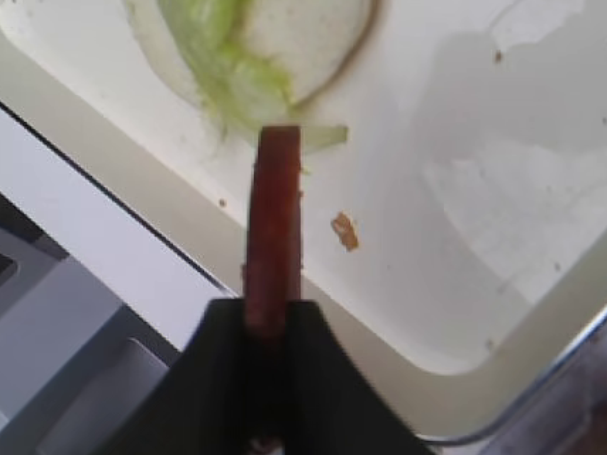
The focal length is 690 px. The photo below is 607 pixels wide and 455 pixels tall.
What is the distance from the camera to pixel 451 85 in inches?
8.30

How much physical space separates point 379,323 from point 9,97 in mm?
162

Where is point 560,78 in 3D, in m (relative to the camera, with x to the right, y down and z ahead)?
(0.073, -0.043, 0.199)

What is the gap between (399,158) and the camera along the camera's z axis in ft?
0.740

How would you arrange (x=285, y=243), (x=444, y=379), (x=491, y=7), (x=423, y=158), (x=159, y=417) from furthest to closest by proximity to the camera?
(x=444, y=379) > (x=423, y=158) > (x=491, y=7) > (x=285, y=243) > (x=159, y=417)

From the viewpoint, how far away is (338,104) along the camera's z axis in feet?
0.743

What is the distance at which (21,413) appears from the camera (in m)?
0.389

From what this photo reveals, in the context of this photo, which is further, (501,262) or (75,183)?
(75,183)

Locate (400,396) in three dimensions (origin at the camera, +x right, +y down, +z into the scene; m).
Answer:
(0.032, 0.056, 0.240)

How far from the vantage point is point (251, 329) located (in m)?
0.105

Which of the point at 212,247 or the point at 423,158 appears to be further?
the point at 212,247

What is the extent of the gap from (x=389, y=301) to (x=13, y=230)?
390mm

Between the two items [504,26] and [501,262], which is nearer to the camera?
[504,26]

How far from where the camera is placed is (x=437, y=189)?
0.224 m

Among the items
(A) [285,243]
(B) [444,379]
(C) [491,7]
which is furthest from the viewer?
(B) [444,379]

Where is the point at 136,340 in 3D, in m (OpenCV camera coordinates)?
(-0.125, 0.085, 0.526)

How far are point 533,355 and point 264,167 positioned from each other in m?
0.136

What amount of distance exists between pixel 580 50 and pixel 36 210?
0.228 meters

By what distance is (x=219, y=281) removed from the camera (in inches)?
9.50

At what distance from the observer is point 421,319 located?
243mm

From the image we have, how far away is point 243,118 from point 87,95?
0.084 meters

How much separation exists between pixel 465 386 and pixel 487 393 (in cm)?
1.1

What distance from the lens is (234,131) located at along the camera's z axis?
0.246 m
